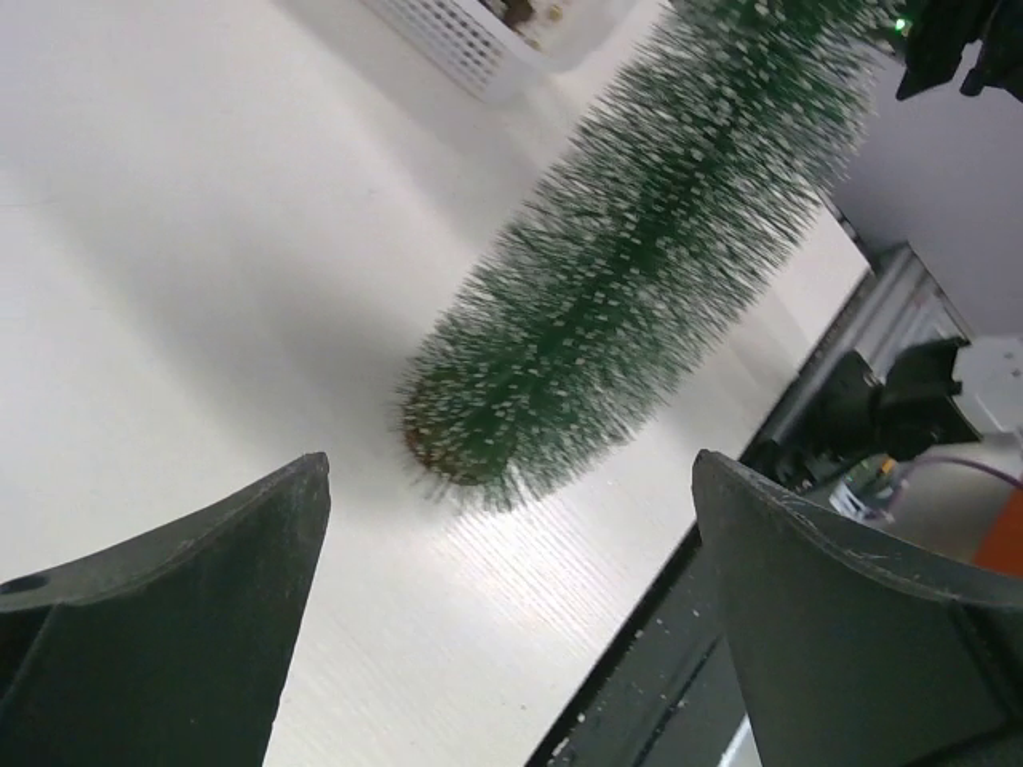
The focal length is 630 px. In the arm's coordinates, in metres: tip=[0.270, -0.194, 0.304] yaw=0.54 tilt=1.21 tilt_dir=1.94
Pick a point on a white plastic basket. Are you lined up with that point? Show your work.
White plastic basket: pixel (467, 40)
Going straight down, the gripper lands at: (331, 535)
Offset right in the picture ≈ 0.065 m
Offset up in the picture ≈ 0.375 m
Picture right, in the arm's axes = (cos(yaw), sin(yaw)) = (cos(0.54), sin(0.54)) = (0.858, 0.514)
Picture up, in the arm's axes = (-sin(yaw), cos(yaw)) = (-0.514, 0.858)
Move = offset right × picture right + offset up × picture up = 0.065 × (0.858, 0.514) + 0.375 × (-0.514, 0.858) = (-0.137, 0.355) m
Goal = tip + move = (0.270, -0.194) + (-0.137, 0.355) = (0.133, 0.161) m
Length of the move = √((-0.137)² + 0.355²) = 0.381 m
Lined up (within 0.02 m)? 0.381 ≥ 0.02, so no
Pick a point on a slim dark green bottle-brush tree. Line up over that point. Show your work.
Slim dark green bottle-brush tree: pixel (683, 190)
Going straight down, the gripper lands at: (331, 535)
Offset right in the picture ≈ 0.078 m
Offset up in the picture ≈ 0.109 m
Picture right, in the arm's axes = (cos(yaw), sin(yaw)) = (cos(0.54), sin(0.54)) = (0.858, 0.514)
Picture up, in the arm's axes = (-sin(yaw), cos(yaw)) = (-0.514, 0.858)
Move = offset right × picture right + offset up × picture up = 0.078 × (0.858, 0.514) + 0.109 × (-0.514, 0.858) = (0.011, 0.134) m
Goal = tip + move = (0.270, -0.194) + (0.011, 0.134) = (0.281, -0.060) m
Length of the move = √(0.011² + 0.134²) = 0.134 m
Already lined up (within 0.02 m)? 0.134 ≥ 0.02, so no
